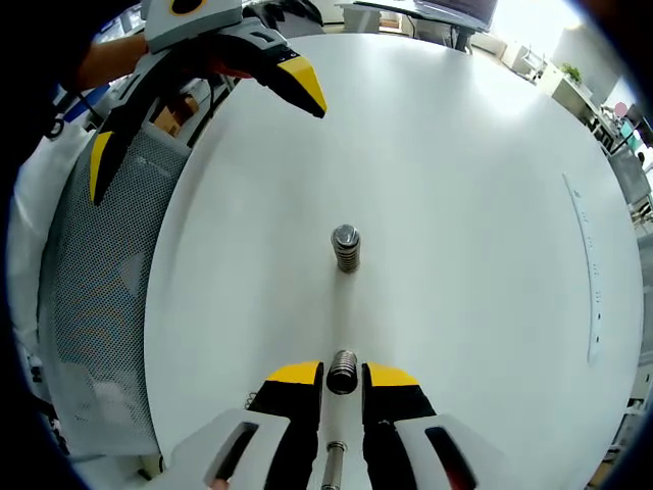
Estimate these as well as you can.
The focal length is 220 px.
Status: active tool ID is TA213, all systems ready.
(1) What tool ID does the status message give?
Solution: TA213
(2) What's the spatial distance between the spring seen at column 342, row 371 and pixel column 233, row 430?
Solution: Approx. 7 cm
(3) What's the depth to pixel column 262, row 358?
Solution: Approx. 15 cm
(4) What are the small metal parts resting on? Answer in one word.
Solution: Table
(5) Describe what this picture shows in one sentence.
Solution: A gripper with black and yellow fingers is around a small ribbed metal part on a white table, with a similar part standing nearby and another gripper at the upper left.
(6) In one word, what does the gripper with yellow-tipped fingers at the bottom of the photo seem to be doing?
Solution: Grasping
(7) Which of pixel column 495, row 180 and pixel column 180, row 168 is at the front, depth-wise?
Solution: Pixel column 495, row 180
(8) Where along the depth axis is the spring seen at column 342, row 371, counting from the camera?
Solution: Approx. 10 cm
